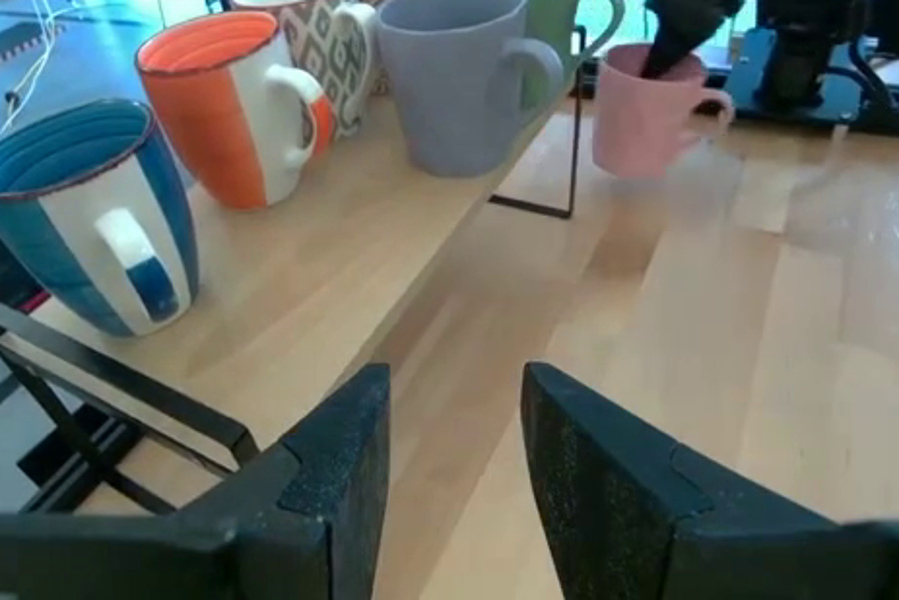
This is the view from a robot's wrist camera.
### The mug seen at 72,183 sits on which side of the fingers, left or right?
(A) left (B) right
(A)

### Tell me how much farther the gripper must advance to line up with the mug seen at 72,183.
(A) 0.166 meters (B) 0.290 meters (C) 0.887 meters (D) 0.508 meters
(A)

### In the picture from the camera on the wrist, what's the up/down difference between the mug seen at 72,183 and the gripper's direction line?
0.002 meters up

